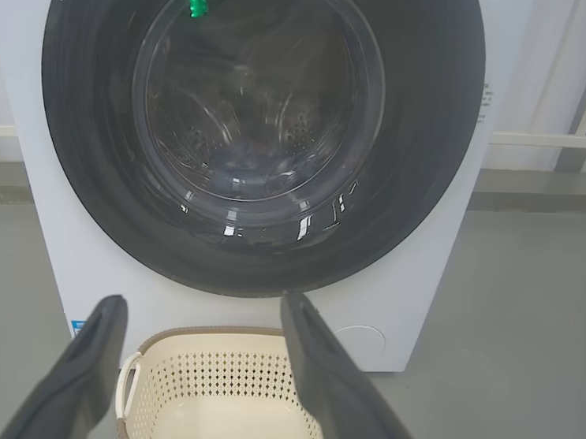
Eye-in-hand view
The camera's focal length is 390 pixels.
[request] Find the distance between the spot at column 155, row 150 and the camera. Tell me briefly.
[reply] 0.471 meters from the camera.
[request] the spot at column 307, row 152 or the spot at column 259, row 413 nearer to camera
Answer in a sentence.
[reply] It looks like the spot at column 307, row 152 is nearer.
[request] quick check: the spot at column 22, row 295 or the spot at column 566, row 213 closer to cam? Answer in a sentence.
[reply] The closer one is the spot at column 22, row 295.
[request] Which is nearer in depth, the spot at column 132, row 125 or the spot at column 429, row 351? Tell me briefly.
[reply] the spot at column 132, row 125
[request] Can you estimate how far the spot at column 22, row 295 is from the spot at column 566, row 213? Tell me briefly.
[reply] About 1.665 meters.
